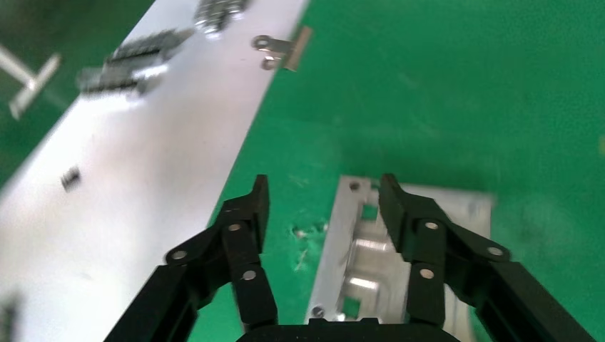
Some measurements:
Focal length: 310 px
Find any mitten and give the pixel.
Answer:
I can't find the mitten in this picture.
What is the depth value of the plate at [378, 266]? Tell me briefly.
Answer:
Estimated at 0.211 m.
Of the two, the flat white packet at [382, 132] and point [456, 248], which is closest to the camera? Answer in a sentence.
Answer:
This image doesn't seem to have a flat white packet in it.
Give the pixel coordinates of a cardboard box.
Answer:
I can't see the cardboard box here.
